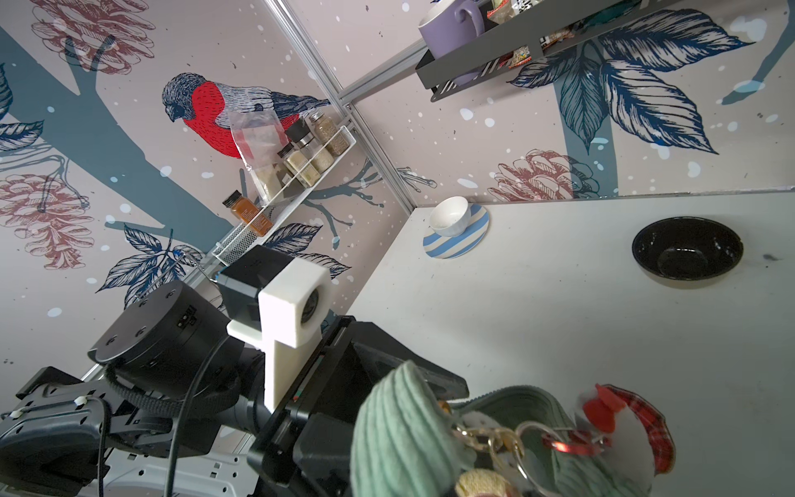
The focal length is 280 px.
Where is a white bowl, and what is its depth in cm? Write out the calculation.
Pixel: (443, 220)
Endpoints: (450, 197), (450, 236)
Size in the image = 236 - 197 = 39 px
Actual size ≈ 11.3 cm
Distance = focal length · actual size / size in the image = 280 · 11.3 / 39 = 81.1 cm
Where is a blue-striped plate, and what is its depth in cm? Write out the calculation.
Pixel: (443, 247)
Endpoints: (425, 250), (489, 218)
Size in the image = √((489 - 425)² + (250 - 218)²) = 72 px
Actual size ≈ 19.3 cm
Distance = focal length · actual size / size in the image = 280 · 19.3 / 72 = 75.1 cm
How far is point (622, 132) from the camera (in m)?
0.546
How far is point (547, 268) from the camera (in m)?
0.571
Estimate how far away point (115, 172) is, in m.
0.558
